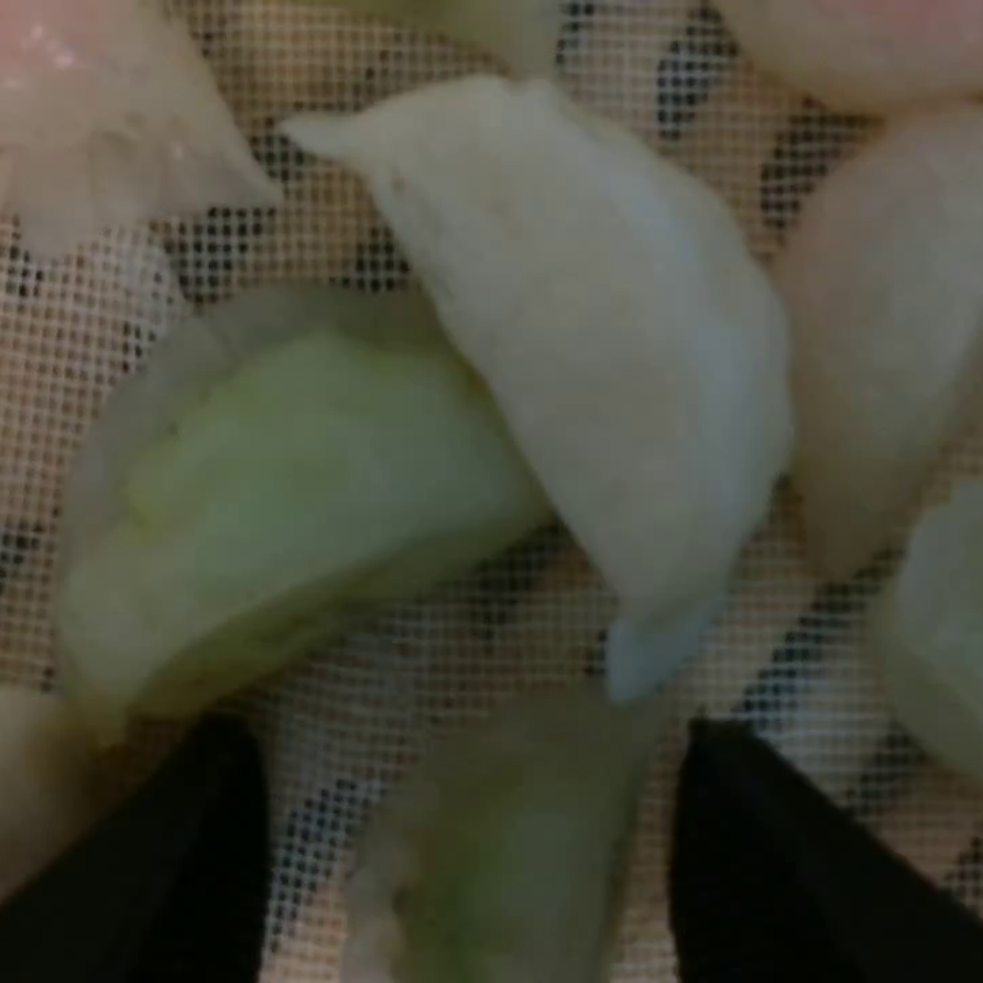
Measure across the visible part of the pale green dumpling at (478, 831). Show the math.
Actual size ≈ 2.3 cm
Endpoints: (375, 811), (626, 861)
Size in the image = √((626 − 375)² + (861 − 811)²) = 256 px
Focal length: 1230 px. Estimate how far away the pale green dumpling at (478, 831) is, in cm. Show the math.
Distance = focal length × actual size ÷ size in the image = 1230 × 2.3 ÷ 256 = 11.1 cm
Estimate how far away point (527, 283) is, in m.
0.098
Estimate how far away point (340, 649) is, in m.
0.115
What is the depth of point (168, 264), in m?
0.114
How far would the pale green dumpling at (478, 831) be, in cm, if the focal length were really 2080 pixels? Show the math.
Distance = focal length × actual size ÷ size in the image = 2080 × 2.3 ÷ 256 = 18.7 cm
